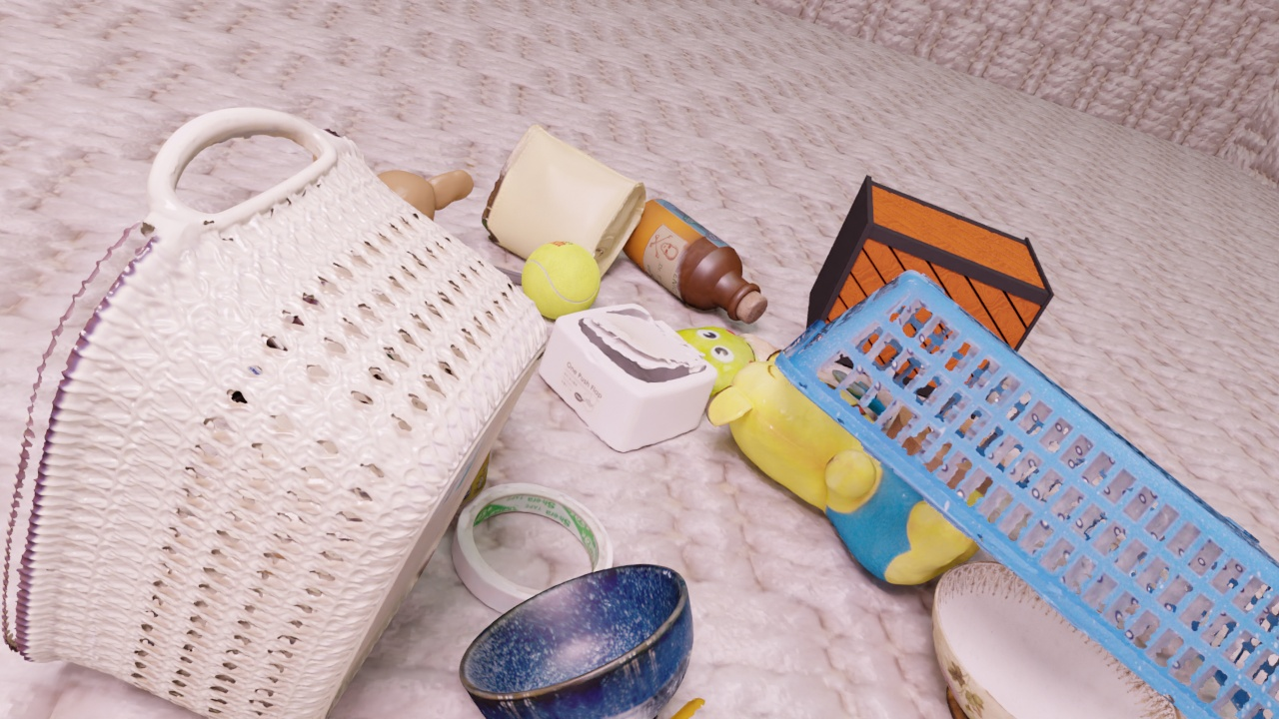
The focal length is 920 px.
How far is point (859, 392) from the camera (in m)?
0.734
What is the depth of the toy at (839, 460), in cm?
64.7
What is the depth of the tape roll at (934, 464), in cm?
77.0
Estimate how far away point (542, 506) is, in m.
0.525
